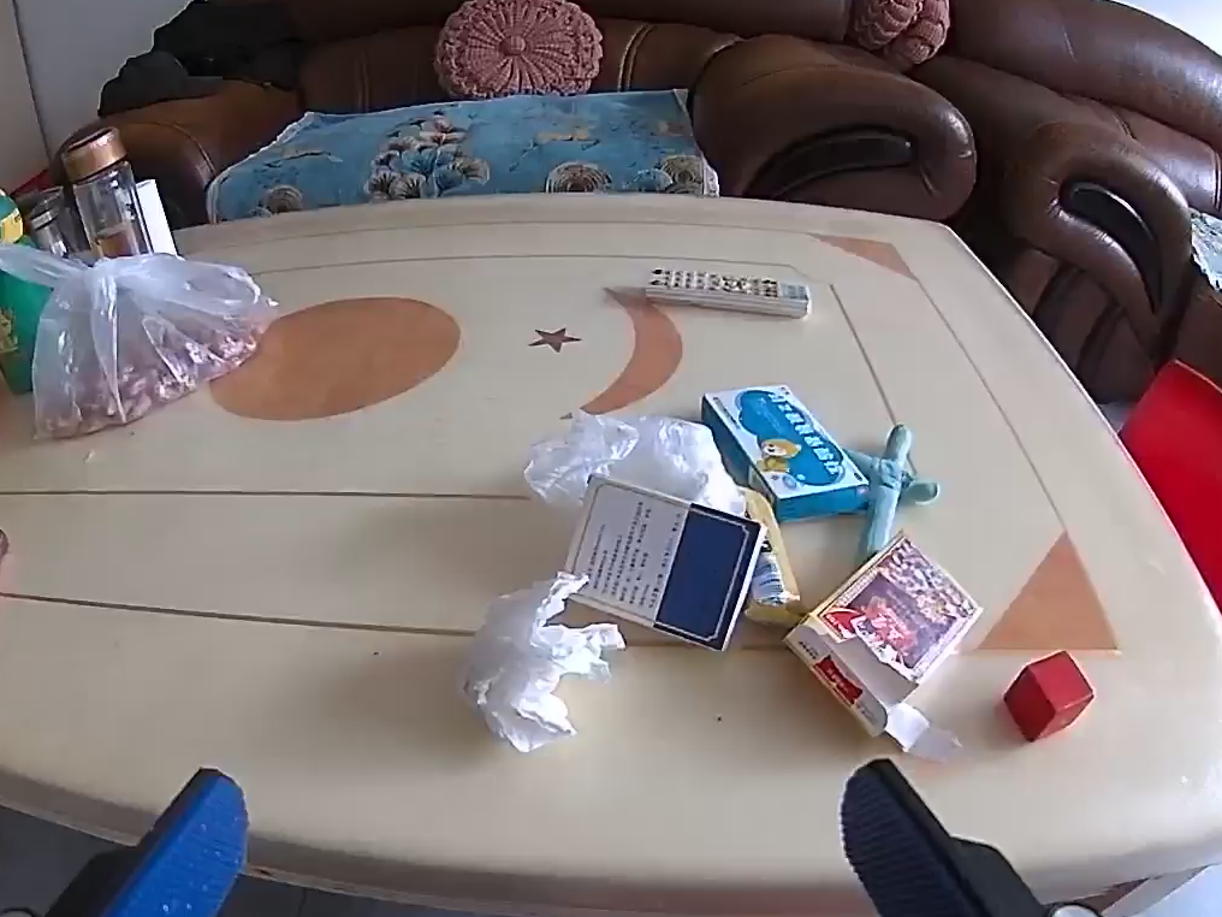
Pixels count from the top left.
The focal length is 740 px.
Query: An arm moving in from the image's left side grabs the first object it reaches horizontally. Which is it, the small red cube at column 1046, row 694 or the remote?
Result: the remote
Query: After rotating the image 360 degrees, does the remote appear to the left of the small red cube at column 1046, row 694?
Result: yes
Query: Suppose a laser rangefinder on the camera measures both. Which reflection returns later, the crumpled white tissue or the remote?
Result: the remote
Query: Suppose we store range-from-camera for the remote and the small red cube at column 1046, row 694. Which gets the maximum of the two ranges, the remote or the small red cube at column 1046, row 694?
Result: the remote
